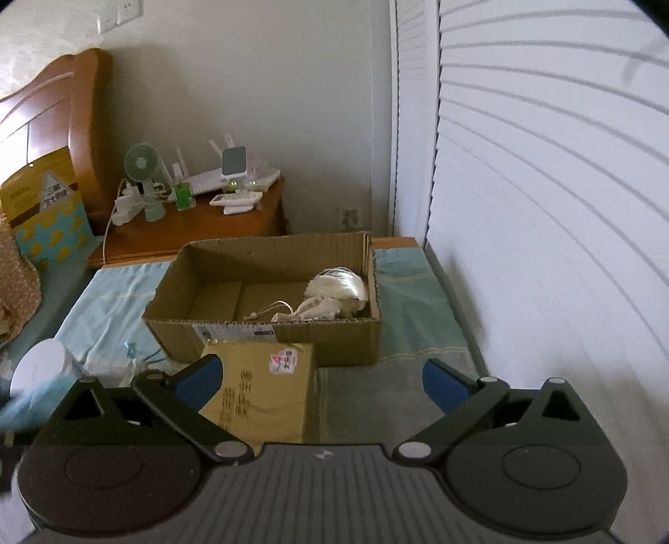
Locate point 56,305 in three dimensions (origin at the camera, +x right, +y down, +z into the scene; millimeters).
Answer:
(-630, 42, 531)

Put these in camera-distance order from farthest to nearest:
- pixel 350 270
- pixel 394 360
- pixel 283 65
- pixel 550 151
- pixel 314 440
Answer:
1. pixel 283 65
2. pixel 350 270
3. pixel 394 360
4. pixel 314 440
5. pixel 550 151

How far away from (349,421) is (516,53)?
338 millimetres

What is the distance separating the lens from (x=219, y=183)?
0.793 metres

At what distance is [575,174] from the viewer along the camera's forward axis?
0.138 metres

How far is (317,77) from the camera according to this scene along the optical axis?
73.0 cm

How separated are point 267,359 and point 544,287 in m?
0.218

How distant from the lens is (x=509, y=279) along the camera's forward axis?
240 mm

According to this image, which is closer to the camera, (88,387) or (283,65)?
(88,387)

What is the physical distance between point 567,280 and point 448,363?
0.146 metres

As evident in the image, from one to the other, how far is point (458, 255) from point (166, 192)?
808mm

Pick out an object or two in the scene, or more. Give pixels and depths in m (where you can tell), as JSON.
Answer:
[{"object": "box", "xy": [268, 335], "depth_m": 0.257}, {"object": "wooden nightstand", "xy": [188, 234]}, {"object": "flat yellow-brown parcel", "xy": [259, 389], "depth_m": 0.211}]

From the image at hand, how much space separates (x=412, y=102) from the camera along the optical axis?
22.53 inches

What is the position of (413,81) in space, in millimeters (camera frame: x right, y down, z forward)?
(190, -436, 537)

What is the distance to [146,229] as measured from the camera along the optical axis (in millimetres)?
700

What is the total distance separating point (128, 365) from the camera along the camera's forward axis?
0.998 ft

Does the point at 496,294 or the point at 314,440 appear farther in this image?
the point at 496,294

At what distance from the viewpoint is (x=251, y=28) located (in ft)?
2.058
